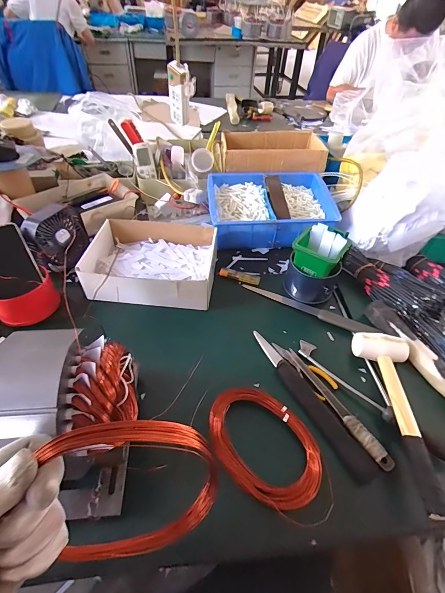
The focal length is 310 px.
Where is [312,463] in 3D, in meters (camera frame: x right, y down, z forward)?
(0.116, 0.217, 0.402)

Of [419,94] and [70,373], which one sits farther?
[419,94]

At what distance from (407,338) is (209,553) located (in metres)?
0.43

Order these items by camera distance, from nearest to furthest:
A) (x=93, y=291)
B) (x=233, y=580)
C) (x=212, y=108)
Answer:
(x=233, y=580) → (x=93, y=291) → (x=212, y=108)

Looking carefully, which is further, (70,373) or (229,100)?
(229,100)

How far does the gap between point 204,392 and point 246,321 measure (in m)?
0.17

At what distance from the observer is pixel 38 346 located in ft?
0.99

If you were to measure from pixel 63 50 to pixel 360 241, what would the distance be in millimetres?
2471

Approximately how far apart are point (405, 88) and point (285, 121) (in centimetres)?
76.8

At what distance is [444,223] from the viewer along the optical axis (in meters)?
0.62

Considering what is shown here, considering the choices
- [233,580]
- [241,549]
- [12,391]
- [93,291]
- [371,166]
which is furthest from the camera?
[371,166]

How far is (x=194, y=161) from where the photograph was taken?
2.521ft

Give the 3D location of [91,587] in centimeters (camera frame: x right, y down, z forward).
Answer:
(-36.5, 80.9, 86.4)

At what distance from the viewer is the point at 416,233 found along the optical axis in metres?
0.63

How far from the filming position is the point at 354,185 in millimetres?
809

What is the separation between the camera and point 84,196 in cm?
76.6

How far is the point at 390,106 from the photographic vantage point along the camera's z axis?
730 millimetres

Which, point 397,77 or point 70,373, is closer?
point 70,373

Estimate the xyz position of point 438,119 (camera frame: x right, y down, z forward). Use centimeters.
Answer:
(52.7, -43.2, 75.9)

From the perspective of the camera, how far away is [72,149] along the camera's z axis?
1.01 m

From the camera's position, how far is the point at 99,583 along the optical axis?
0.86 metres

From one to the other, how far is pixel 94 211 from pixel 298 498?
2.252 feet

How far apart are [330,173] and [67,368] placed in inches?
31.75
